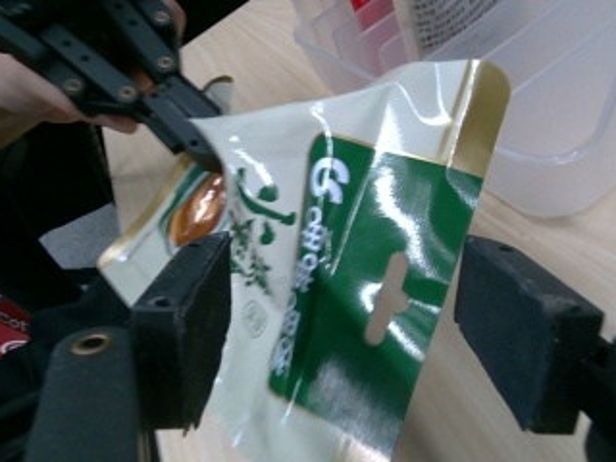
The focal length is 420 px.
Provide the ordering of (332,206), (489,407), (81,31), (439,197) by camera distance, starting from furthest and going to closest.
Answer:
1. (81,31)
2. (489,407)
3. (332,206)
4. (439,197)

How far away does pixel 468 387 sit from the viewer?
16.6cm

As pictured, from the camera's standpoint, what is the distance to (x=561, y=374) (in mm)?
70

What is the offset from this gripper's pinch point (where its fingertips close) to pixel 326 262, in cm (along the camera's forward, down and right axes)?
(1.5, 0.3, -0.2)

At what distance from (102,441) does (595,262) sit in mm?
194

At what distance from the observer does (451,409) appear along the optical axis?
0.16 m

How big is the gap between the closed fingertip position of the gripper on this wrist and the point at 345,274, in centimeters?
1.4

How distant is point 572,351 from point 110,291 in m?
0.35

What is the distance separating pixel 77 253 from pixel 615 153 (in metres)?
1.55

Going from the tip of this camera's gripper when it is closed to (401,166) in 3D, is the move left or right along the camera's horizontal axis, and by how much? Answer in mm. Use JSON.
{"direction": "right", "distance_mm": 19}

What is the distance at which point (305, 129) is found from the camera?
5.48 inches

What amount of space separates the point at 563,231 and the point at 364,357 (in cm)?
12.6

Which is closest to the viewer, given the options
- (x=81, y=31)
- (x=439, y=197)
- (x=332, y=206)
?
(x=439, y=197)

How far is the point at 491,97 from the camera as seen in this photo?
11.6 cm

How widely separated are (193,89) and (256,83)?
20.9 cm

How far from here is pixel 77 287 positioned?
509mm

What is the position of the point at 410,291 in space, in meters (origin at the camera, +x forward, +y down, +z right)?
(0.114, 0.016, 0.028)

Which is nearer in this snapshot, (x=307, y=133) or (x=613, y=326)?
(x=307, y=133)

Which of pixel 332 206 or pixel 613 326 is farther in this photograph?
pixel 613 326

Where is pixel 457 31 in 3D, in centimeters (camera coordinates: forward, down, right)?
(19.9, -9.5, 7.1)

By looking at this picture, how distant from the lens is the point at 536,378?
0.239 ft

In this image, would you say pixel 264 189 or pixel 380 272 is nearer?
pixel 380 272

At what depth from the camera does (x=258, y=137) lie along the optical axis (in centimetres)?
15.0

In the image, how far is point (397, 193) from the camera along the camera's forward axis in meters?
0.12

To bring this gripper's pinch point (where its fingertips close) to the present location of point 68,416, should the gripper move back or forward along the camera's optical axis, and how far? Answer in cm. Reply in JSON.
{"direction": "back", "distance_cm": 6.1}

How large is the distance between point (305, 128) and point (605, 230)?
0.14 m

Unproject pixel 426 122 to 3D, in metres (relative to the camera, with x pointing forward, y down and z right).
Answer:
(0.113, -0.029, 0.032)
